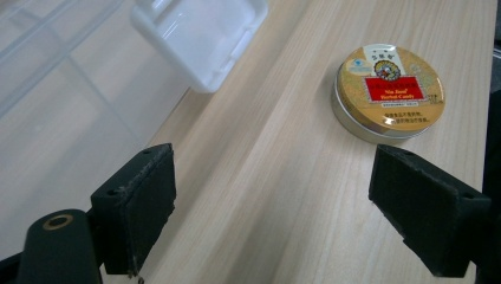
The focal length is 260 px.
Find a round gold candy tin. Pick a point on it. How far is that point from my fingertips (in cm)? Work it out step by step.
Where the fingertips would meet: pixel (273, 156), depth ~ 11.2 cm
Round gold candy tin: pixel (389, 99), depth ~ 16.4 cm
Forward = object depth - fingertip depth = 16.4 - 11.2 = 5.2 cm
Right of the fingertips ~ 8.0 cm
Down from the fingertips ~ -3.3 cm
Distance = sqrt(forward**2 + right**2 + down**2) = sqrt(5.2**2 + 8.0**2 + (-3.3)**2) = 10.1 cm
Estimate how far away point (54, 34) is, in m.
0.20
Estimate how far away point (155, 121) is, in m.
0.18
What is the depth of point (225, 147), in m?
0.17
